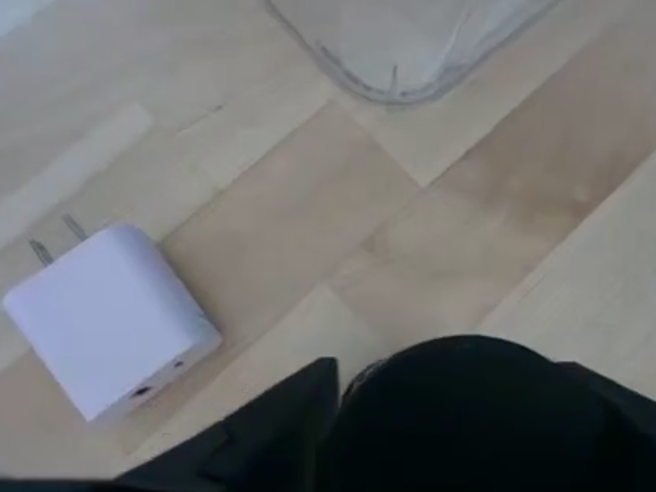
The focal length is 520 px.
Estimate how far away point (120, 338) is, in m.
0.144
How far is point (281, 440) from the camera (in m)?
0.072
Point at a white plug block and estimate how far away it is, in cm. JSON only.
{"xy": [113, 324], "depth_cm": 14.5}
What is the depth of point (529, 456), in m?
0.077
